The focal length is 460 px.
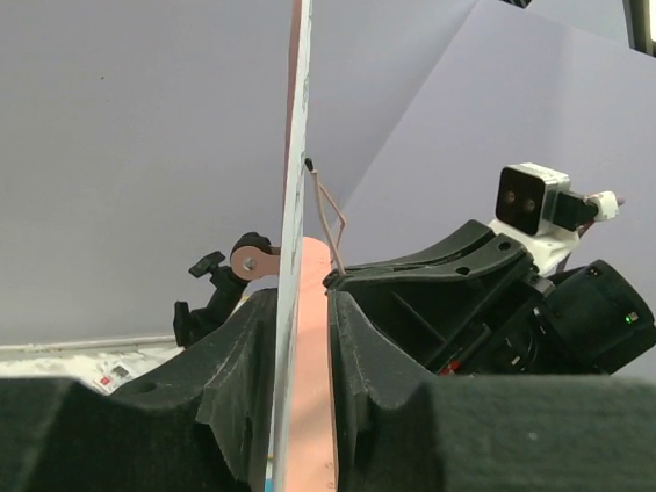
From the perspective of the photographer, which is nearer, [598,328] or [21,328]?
[598,328]

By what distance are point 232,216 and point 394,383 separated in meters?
0.832

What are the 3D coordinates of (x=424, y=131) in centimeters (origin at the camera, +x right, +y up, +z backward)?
(20.3, 24.2, -96.2)

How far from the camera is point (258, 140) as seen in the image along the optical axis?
794 mm

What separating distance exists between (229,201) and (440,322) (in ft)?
2.102

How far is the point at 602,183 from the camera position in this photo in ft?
2.444

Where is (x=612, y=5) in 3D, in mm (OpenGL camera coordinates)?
(706, 598, -1121)

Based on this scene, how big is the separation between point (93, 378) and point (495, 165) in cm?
82.8

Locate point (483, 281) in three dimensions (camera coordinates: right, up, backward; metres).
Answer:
(0.093, -0.021, -0.274)

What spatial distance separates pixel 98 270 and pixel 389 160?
24.76 inches

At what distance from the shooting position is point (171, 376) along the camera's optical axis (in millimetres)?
77

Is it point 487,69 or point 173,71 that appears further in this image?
point 487,69

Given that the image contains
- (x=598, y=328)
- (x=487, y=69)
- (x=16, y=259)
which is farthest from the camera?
(x=487, y=69)

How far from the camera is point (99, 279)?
0.785 meters

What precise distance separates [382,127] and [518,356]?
2.464 ft

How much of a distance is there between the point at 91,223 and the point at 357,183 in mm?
575

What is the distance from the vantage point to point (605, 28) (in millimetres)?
1157

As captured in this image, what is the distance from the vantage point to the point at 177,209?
0.787 meters

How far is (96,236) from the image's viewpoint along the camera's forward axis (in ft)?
2.385

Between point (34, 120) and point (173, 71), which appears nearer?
point (34, 120)

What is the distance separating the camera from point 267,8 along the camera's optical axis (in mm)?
639

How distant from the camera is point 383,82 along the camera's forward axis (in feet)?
2.951

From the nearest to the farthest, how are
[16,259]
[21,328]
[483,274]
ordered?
1. [483,274]
2. [16,259]
3. [21,328]
